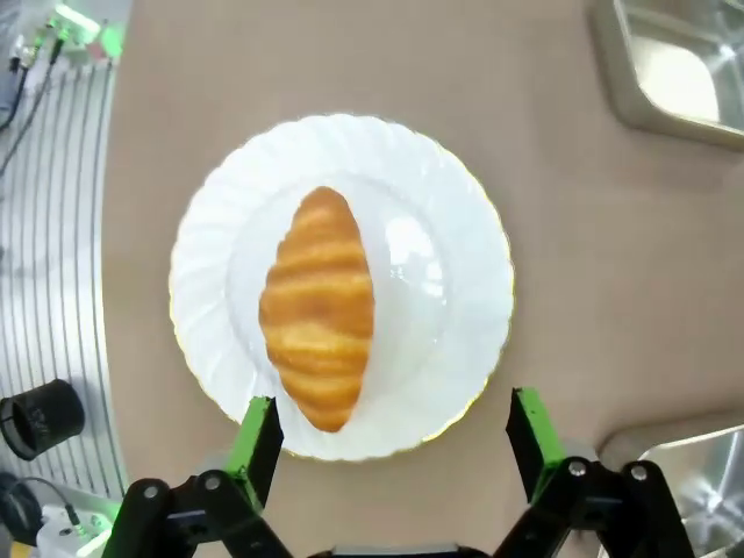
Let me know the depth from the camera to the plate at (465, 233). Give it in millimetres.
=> 254mm
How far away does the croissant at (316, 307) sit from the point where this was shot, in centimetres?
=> 22.2cm
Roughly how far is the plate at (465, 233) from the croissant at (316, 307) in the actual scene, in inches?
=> 4.0in
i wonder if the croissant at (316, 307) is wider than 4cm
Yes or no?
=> Yes
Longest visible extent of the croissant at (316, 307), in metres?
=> 0.142m
